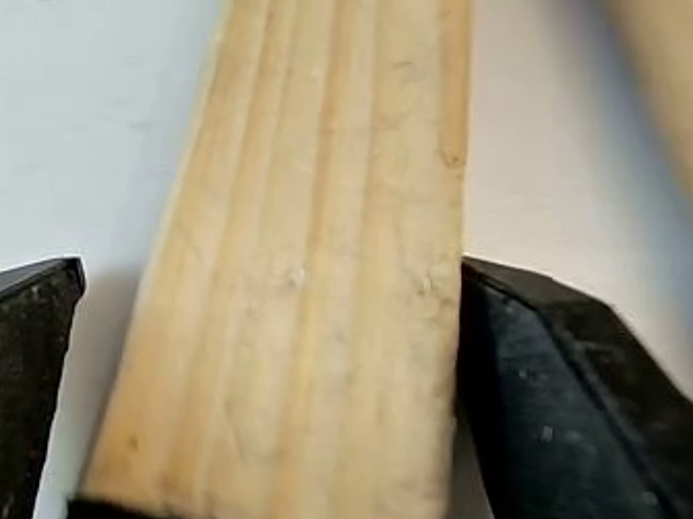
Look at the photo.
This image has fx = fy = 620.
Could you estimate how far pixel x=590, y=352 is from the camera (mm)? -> The camera is 70 millimeters from pixel x=590, y=352.
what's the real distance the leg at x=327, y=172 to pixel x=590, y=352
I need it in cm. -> Best guess: 3.9 centimeters.
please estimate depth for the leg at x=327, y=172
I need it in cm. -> Its depth is about 8.8 centimeters.
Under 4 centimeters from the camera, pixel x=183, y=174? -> No
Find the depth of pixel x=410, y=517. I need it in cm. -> It's about 7.2 centimeters away.
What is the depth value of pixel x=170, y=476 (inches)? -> Approximately 3.0 inches.
